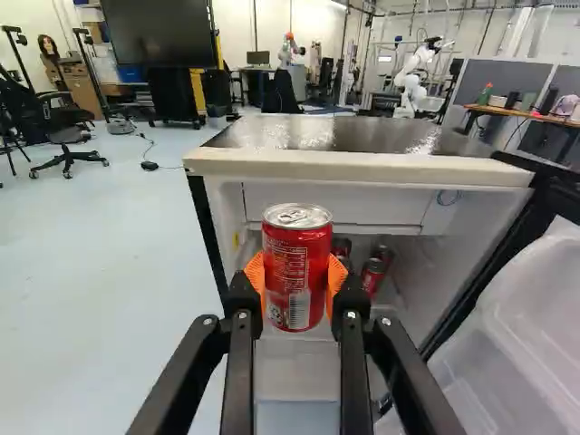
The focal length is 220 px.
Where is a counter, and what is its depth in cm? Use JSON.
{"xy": [522, 114], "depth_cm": 203.5}
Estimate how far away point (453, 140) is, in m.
0.389
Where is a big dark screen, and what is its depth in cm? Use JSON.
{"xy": [159, 33], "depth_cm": 296.4}
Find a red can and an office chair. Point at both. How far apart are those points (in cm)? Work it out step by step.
Red can: pixel (297, 267), depth ~ 15.9 cm
Office chair: pixel (62, 136), depth ~ 194.7 cm
Offset in the image plane ~ 235.9 cm
Depth offset = 194.7 - 15.9 = 178.8 cm
Distance = sqrt(offset in the image plane**2 + depth offset**2) = sqrt(235.9**2 + 178.8**2) = 296.0 cm
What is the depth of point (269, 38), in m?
6.012
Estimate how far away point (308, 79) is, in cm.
731.0
